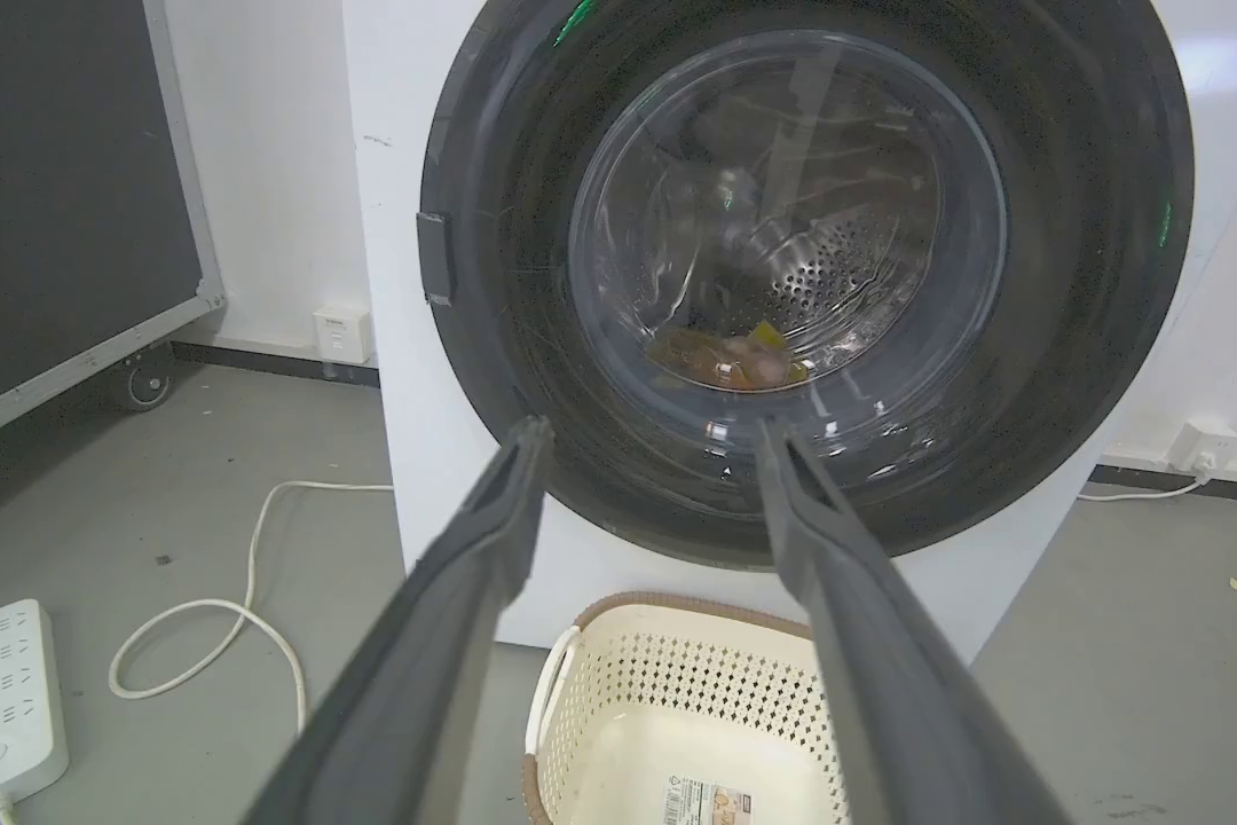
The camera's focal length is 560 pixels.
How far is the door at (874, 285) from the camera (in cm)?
36.8
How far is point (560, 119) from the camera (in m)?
0.36
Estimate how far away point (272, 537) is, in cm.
77.1
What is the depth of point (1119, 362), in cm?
36.8
